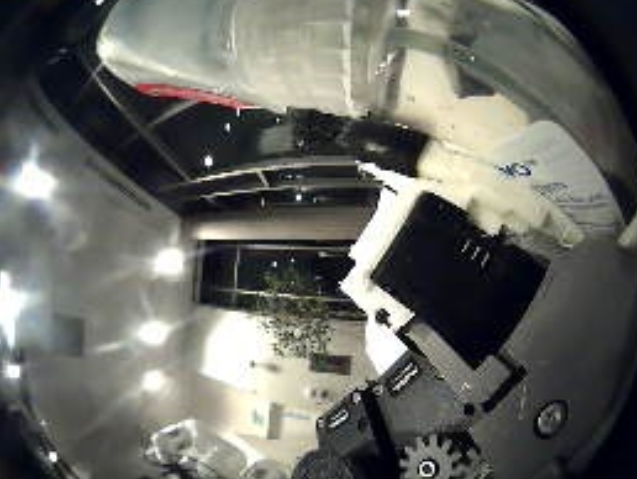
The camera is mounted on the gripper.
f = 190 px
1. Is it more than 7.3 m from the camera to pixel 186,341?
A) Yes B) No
B
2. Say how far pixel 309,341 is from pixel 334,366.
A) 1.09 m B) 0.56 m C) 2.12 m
A
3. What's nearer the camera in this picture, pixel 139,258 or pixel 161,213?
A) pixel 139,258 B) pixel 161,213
A
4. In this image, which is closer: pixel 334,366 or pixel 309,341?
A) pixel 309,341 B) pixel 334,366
A
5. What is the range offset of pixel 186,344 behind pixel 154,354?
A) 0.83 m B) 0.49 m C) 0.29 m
A
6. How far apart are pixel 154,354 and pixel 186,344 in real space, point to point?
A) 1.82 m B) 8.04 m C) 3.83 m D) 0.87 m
D
